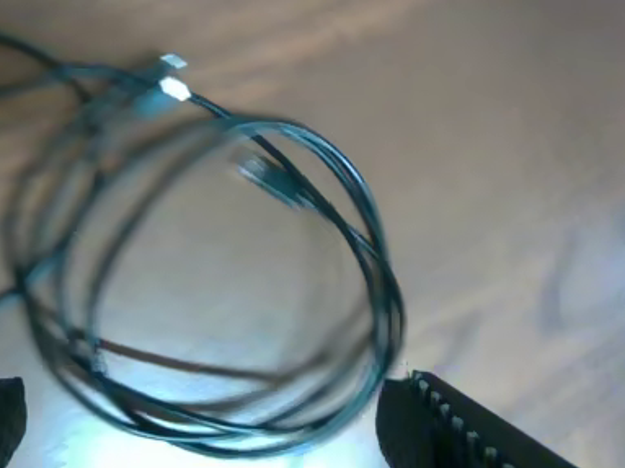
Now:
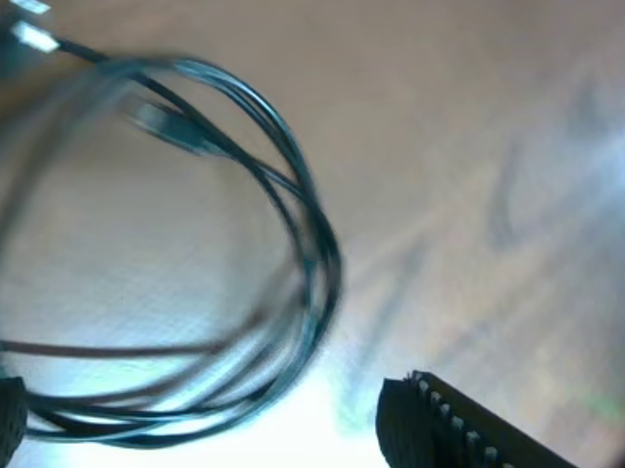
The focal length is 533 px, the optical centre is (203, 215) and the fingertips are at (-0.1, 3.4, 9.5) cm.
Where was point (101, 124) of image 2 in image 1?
[213, 168]
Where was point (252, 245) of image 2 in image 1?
[324, 293]
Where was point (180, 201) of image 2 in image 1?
[270, 244]
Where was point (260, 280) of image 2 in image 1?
[329, 325]
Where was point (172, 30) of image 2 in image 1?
[283, 98]
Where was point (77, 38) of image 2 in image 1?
[206, 93]
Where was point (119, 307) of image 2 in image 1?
[204, 328]
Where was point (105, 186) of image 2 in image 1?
[209, 221]
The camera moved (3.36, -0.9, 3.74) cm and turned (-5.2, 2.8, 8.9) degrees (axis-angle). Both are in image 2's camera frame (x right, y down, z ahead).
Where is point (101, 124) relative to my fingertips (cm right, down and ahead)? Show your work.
Match in image 1: (213, 168)
Lens distortion: small
Corrected for the turn = (213, 168) rotated by (5.2, -2.8, -8.9) degrees = (176, 120)
Disparity in x = 176 - 101 = 75 px
Pixels from centre = 176 - 203 = -27 px
Depth = (focal length · move right - pixels from centre · move ahead) / disparity = (533 · 3.36 - (-27) · 3.74) / 75 = (1790.88 - (-100.98)) / 75 = 1891.86 / 75 = 25.2 cm
Right of the camera = (x - centre x) · depth / focal length = (101 - 203) · 25.2 / 533 = -4.8 cm
Down from the camera = (y - centre y) · depth / focal length = (124 - 215) · 25.2 / 533 = -4.3 cm
Offset = (right, down, depth) - fingertips = (-4.8, -4.3, 25.2) - (-0.1, 3.4, 9.5) = (-4.7, -7.7, 15.7) cm
Between the fingers? no
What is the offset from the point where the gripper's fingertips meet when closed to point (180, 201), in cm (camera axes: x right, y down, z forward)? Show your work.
Match in image 1: (270, 244)
Lens distortion: small
Corrected for the turn = (270, 244) rotated by (5.2, -2.8, -8.9) degrees = (244, 187)
Disparity in x = 244 - 180 = 64 px
Pixels from centre = 244 - 203 = 41 px
Depth = (focal length · move right - pixels from centre · move ahead) / disparity = (533 · 3.36 - 41 · 3.74) / 64 = (1790.88 - 153.34) / 64 = 1637.54 / 64 = 25.6 cm
Right of the camera = (x - centre x) · depth / focal length = (180 - 203) · 25.6 / 533 = -1.1 cm
Down from the camera = (y - centre y) · depth / focal length = (201 - 215) · 25.6 / 533 = -0.7 cm
Offset = (right, down, depth) - fingertips = (-1.1, -0.7, 25.6) - (-0.1, 3.4, 9.5) = (-1.0, -4.1, 16.1) cm
Between the fingers? no
